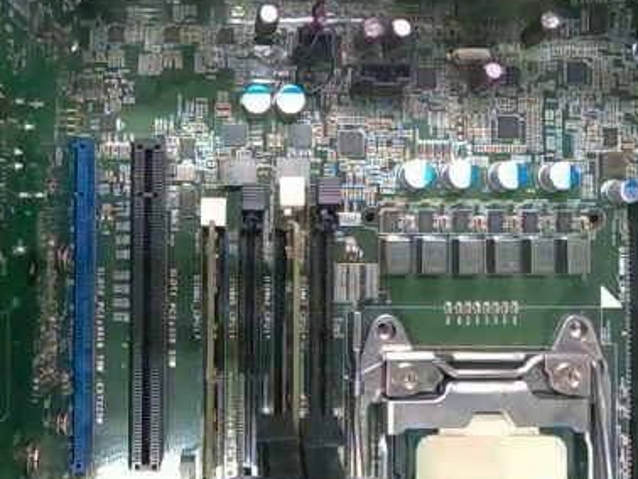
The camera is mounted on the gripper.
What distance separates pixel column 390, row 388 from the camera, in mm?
193
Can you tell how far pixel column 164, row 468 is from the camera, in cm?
19.1
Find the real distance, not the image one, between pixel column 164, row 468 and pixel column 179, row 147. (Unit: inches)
3.6
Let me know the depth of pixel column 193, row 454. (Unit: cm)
19.2
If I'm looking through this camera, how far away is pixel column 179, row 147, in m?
0.188
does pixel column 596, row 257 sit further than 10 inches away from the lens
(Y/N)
N
